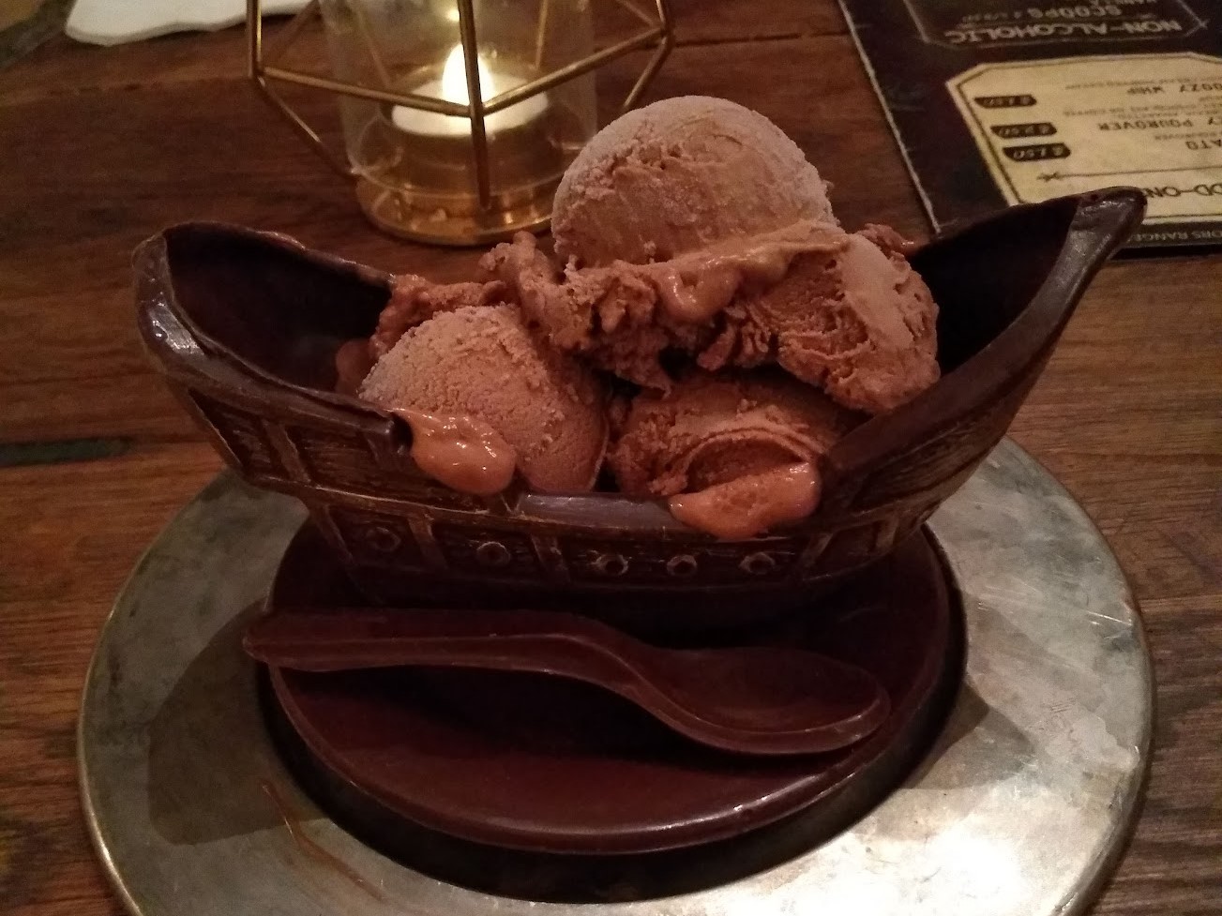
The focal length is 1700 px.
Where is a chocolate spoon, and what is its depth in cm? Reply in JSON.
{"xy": [610, 662], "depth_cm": 28.2}
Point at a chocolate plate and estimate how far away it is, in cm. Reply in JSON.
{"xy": [597, 734], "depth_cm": 29.1}
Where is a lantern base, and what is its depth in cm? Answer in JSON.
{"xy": [455, 214], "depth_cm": 46.2}
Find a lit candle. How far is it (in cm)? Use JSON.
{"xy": [460, 97], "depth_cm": 44.3}
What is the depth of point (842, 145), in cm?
49.1
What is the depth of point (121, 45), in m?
0.57
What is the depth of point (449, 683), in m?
0.30
